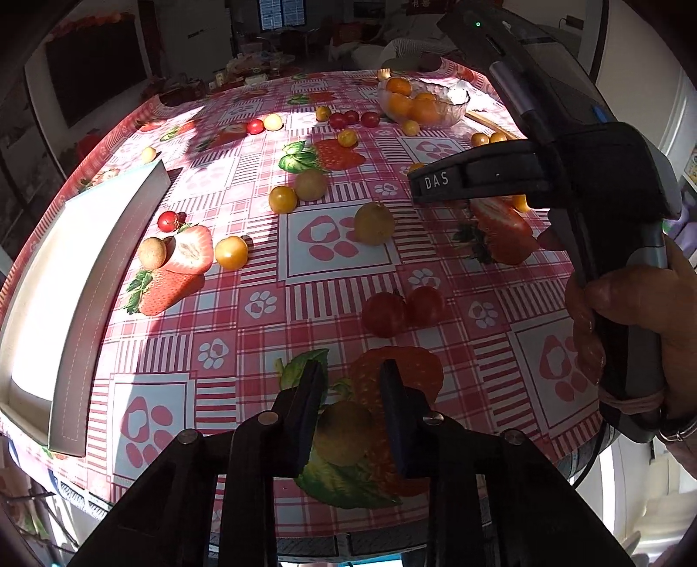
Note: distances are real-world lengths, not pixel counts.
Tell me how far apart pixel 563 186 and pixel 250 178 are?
242mm

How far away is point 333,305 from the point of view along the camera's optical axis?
148 millimetres

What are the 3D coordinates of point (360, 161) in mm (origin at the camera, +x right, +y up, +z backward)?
(9, 130, -232)

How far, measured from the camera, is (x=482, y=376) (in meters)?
0.124

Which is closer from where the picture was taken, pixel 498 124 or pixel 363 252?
pixel 363 252

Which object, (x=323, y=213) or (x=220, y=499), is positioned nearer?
(x=220, y=499)

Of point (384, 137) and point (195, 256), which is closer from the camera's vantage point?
point (195, 256)

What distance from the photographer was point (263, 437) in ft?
0.217

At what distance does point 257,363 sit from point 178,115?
646 millimetres

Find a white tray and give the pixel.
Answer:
(65,279)

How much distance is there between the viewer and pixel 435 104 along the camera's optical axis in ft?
0.768

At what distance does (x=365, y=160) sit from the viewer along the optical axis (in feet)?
0.764

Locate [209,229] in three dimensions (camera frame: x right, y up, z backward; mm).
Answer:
(-112, 54, -187)

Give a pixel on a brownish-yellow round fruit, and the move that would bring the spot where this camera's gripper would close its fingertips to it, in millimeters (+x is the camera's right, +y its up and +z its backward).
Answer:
(342, 432), offset (-3, -21, 28)

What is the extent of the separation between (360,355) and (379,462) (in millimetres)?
54

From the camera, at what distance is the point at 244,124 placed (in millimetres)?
314

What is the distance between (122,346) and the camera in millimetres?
132

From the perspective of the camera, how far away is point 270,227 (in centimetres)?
18.5

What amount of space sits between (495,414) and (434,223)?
0.135 m
